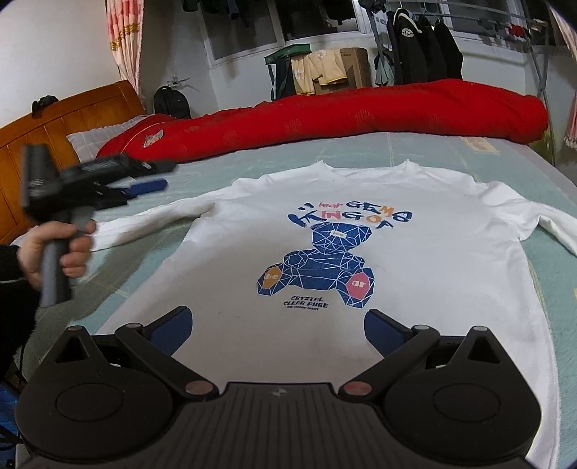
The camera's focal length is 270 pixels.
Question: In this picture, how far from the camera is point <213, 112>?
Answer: Around 247.1 cm.

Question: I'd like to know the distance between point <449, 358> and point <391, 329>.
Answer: Around 2.9 cm.

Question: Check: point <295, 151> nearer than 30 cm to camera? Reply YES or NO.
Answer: NO.

